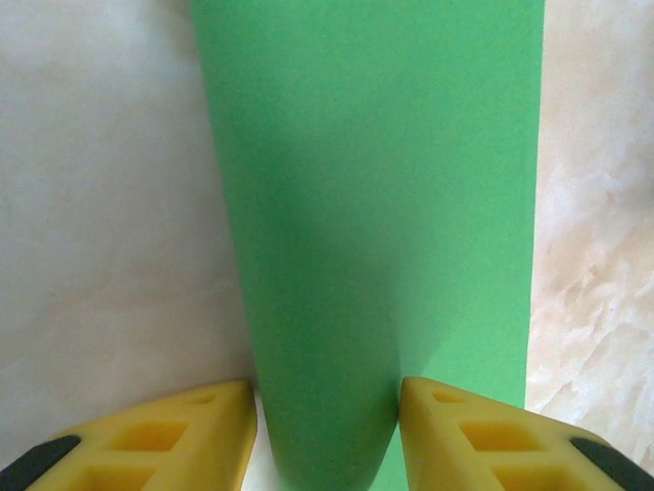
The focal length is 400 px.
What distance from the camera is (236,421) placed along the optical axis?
0.271ft

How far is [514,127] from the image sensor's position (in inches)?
4.10

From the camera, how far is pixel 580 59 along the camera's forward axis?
0.11 m

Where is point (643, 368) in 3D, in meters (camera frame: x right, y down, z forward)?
(0.138, 0.051, 0.169)

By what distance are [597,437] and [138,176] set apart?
9.0 cm

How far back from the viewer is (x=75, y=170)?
6.7 centimetres

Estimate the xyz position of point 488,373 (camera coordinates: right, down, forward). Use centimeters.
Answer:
(5.1, 3.8, 12.2)

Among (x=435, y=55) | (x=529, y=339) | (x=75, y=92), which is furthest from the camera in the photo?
(x=529, y=339)

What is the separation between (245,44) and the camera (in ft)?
0.23

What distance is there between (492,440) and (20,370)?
86mm

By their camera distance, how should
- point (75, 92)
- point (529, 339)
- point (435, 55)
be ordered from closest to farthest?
point (75, 92)
point (435, 55)
point (529, 339)

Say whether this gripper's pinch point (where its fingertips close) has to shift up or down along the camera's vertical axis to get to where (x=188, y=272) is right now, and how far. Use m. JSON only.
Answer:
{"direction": "up", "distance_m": 0.030}

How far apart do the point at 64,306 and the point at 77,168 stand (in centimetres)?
2.5

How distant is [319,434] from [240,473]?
1.9 centimetres

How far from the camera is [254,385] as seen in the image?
9.0 cm

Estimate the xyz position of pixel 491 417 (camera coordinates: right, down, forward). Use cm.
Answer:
(3.1, 3.0, 7.2)

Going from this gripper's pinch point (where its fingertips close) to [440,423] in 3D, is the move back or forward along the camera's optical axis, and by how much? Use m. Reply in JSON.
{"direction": "back", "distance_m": 0.025}

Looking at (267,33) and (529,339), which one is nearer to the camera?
(267,33)

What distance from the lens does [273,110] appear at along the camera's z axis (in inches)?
2.91

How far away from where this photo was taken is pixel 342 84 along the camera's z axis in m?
0.08

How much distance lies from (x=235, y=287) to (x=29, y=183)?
40 millimetres

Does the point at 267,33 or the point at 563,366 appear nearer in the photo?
the point at 267,33

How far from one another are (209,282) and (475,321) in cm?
7.5

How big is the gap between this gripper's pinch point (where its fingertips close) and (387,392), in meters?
0.02

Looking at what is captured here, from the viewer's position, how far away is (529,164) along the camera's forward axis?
0.11 meters

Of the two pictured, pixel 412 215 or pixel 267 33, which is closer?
pixel 267 33

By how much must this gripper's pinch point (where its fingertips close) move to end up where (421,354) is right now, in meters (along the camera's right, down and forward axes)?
(0.026, -0.007, 0.011)
